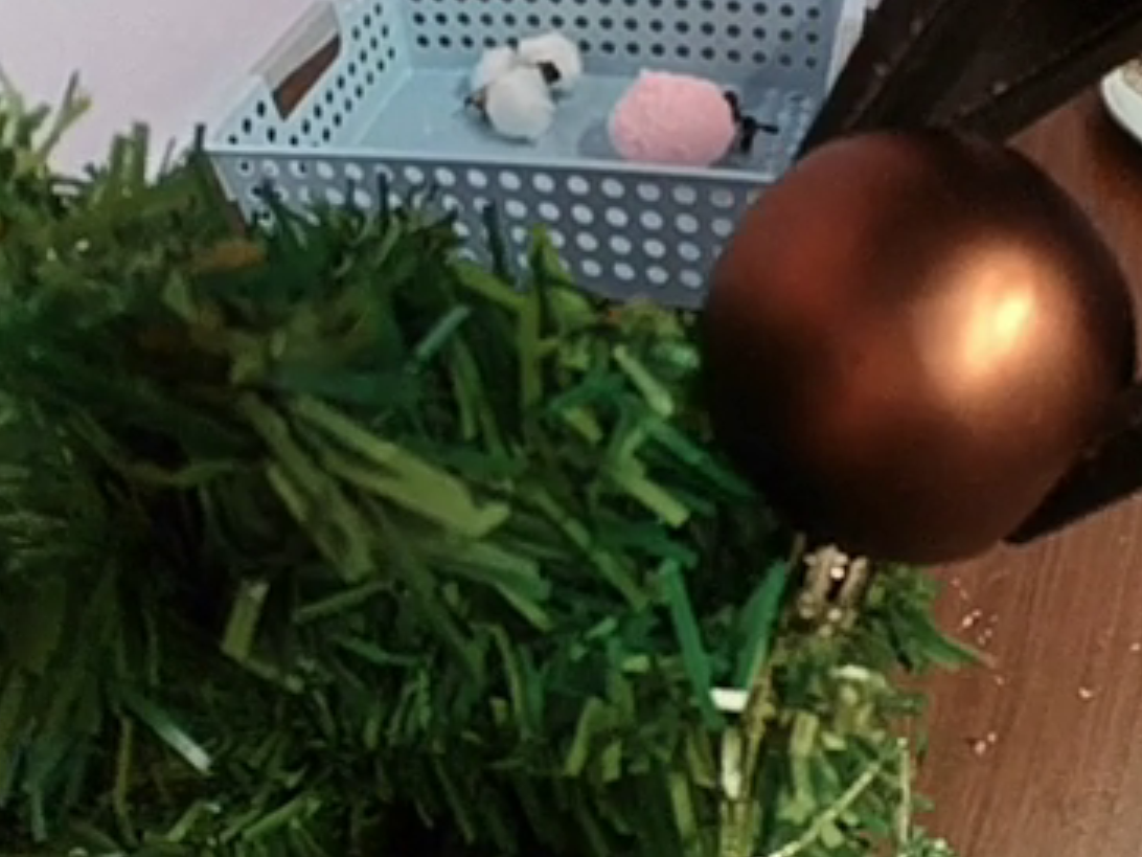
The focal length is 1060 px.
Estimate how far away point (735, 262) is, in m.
0.11
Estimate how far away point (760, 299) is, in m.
0.10
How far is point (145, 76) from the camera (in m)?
0.57
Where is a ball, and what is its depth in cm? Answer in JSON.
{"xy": [917, 384], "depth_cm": 9.4}
